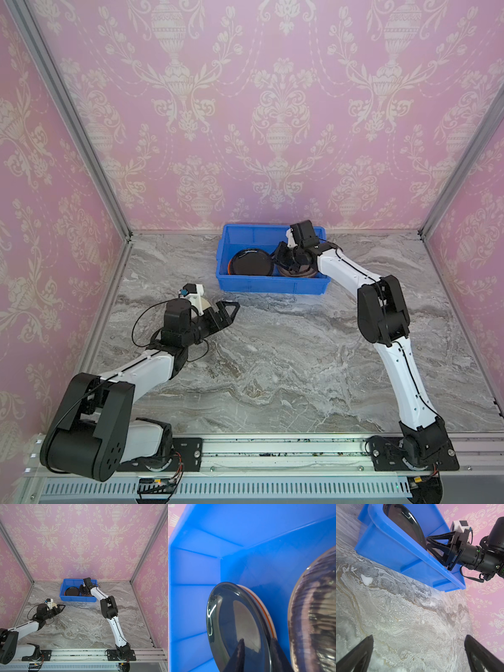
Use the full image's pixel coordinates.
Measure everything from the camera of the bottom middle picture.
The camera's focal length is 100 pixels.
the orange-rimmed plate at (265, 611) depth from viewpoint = 11.7cm
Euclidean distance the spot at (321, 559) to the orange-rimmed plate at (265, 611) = 7.2cm
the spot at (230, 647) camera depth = 17.0cm
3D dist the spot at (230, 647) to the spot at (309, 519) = 19.7cm
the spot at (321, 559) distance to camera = 7.6cm
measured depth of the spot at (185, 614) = 20.2cm
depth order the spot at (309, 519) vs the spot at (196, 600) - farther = The spot at (196, 600)
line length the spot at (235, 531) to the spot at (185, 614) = 17.4cm
